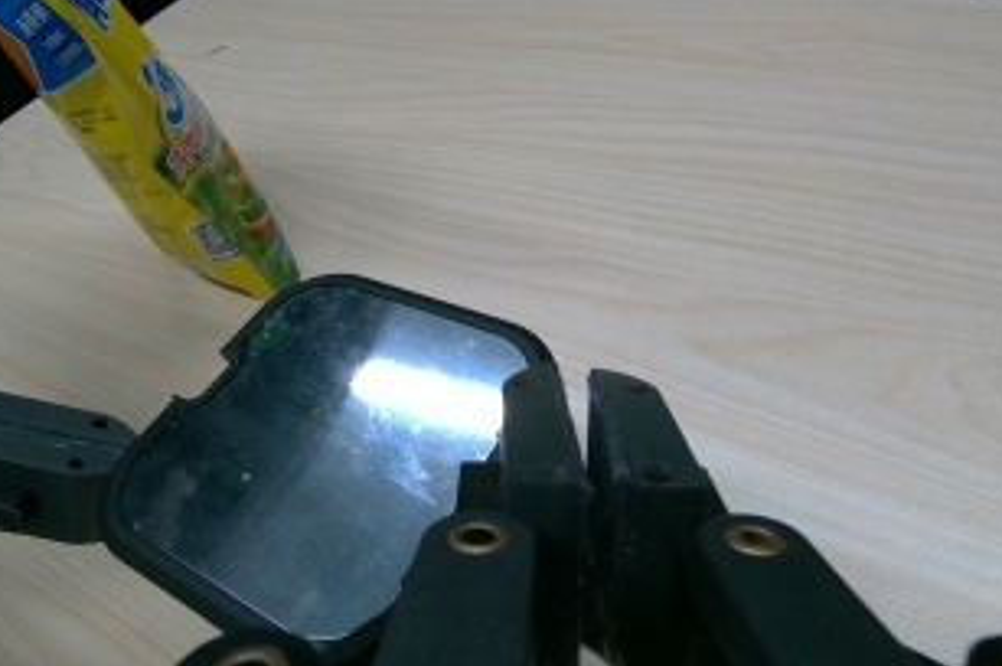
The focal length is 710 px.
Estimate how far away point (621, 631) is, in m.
0.077
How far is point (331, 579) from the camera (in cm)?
10.3
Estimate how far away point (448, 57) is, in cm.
40.2
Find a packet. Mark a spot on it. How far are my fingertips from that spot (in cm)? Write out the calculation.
Where the fingertips would meet: at (567, 422), depth: about 11.2 cm
Packet: at (83, 50), depth: about 21.2 cm
Ahead = object depth - fingertip depth = 21.2 - 11.2 = 10.0 cm
Right of the fingertips: about -13.8 cm
Down from the fingertips: about -10.6 cm
Straight-line distance = sqrt(ahead^2 + right^2 + down^2) = sqrt(10.0^2 + (-13.8)^2 + (-10.6)^2) = 20.1 cm
